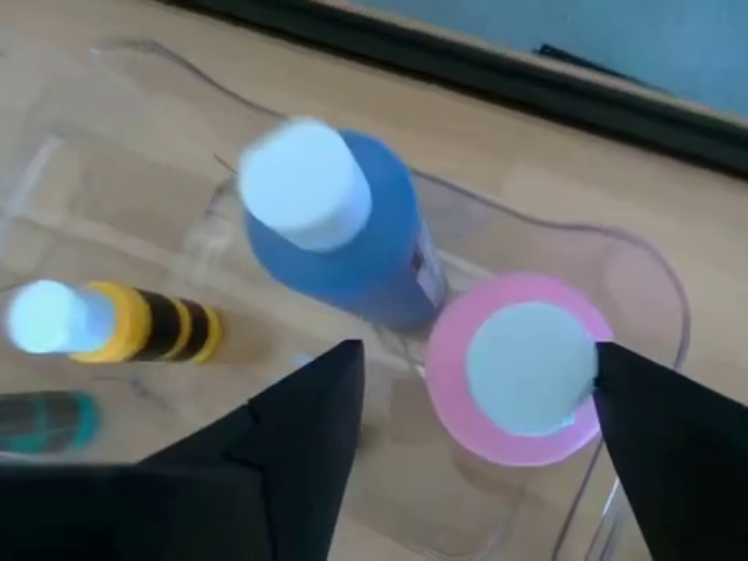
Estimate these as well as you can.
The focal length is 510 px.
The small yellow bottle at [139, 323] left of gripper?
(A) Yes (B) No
A
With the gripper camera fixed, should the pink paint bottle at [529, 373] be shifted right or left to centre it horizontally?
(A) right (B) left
B
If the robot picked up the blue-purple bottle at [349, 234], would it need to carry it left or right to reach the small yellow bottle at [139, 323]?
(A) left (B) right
A
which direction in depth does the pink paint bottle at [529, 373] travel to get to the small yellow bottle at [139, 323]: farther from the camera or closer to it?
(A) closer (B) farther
B
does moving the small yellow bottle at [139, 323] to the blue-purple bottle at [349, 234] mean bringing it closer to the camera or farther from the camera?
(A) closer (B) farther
A
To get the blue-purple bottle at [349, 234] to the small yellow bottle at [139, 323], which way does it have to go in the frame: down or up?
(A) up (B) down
B
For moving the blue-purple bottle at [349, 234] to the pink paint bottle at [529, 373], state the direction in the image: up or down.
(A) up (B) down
B
